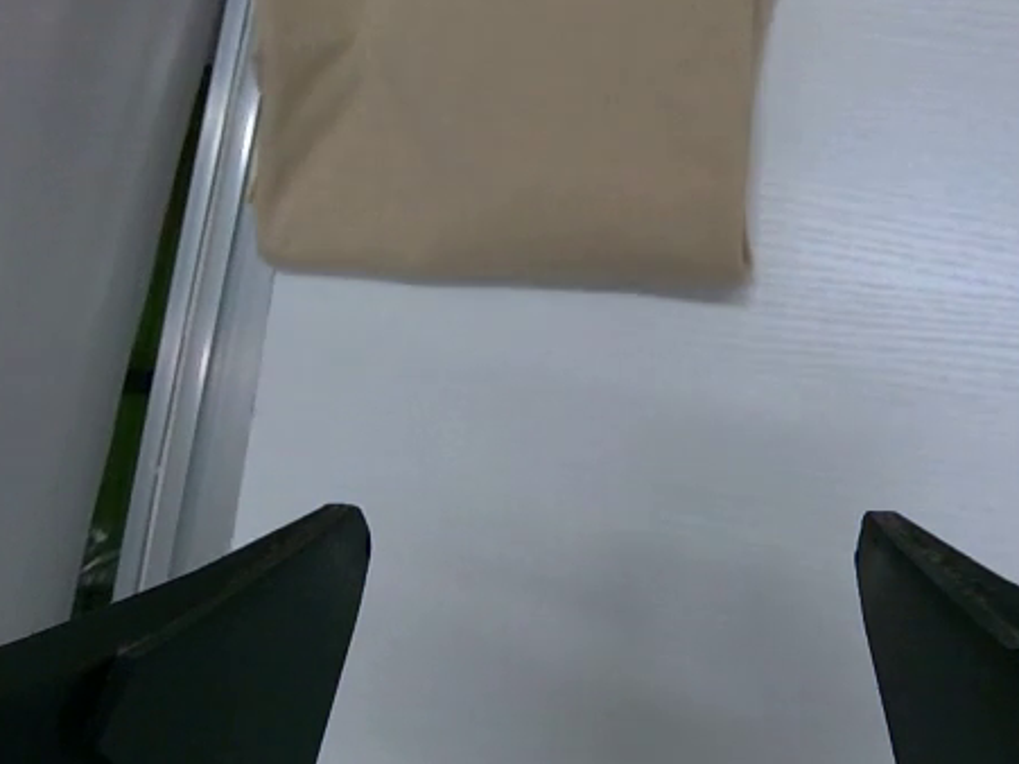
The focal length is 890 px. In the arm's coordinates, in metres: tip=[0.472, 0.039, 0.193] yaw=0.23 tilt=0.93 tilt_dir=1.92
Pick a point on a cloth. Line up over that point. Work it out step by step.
Cloth: at (507, 64)
Where the gripper would land: (705, 493)
Error right in the image ≈ -0.067 m
Error up in the image ≈ 0.150 m
Image right, in the arm's axes = (cos(yaw), sin(yaw)) = (cos(0.23), sin(0.23)) = (0.974, 0.228)
Image up, in the arm's axes = (-sin(yaw), cos(yaw)) = (-0.228, 0.974)
Move = error right * image right + error up * image up = -0.067 * (0.974, 0.228) + 0.150 * (-0.228, 0.974) = (-0.099, 0.131) m
Goal = tip + move = (0.472, 0.039) + (-0.099, 0.131) = (0.373, 0.170) m
Distance to move = sqrt((-0.099)^2 + 0.131^2) = 0.164 m
Lined up to begin with (within 0.02 m)? 0.164 >= 0.02, so no
